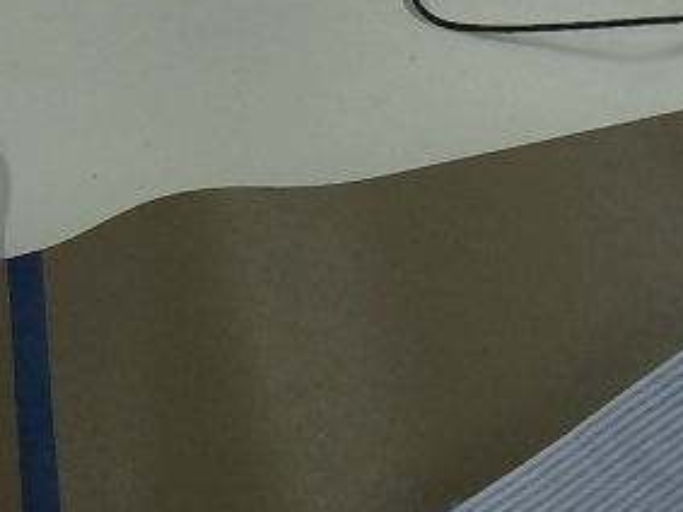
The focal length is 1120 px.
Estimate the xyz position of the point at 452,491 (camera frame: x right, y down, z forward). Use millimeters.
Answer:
(28, 59, 279)

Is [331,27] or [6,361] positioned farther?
[331,27]

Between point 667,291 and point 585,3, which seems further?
point 585,3

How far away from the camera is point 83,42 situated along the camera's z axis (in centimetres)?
54.5

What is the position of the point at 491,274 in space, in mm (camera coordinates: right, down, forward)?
(42, 5, 315)

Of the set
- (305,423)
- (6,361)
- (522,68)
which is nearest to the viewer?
(305,423)

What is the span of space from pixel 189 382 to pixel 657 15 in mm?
322

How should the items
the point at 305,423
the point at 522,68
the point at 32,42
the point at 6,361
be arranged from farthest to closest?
the point at 32,42 > the point at 522,68 > the point at 6,361 > the point at 305,423

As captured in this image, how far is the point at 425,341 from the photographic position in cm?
30.4

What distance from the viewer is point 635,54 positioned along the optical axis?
0.508 meters

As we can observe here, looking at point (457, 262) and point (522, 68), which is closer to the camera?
point (457, 262)

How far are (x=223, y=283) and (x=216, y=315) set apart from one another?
0.010 meters

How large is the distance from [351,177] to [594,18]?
0.144 m

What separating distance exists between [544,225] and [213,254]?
0.095 m

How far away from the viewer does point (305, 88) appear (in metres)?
0.514

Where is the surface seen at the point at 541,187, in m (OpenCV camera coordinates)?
(0.059, -0.020, 0.331)

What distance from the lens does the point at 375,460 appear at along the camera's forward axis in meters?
0.286

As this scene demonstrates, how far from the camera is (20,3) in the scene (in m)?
0.565

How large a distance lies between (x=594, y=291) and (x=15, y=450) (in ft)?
0.529

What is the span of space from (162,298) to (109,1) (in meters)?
0.282

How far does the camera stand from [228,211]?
33.2 cm

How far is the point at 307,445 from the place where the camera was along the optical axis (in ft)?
0.951

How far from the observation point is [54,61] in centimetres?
53.9
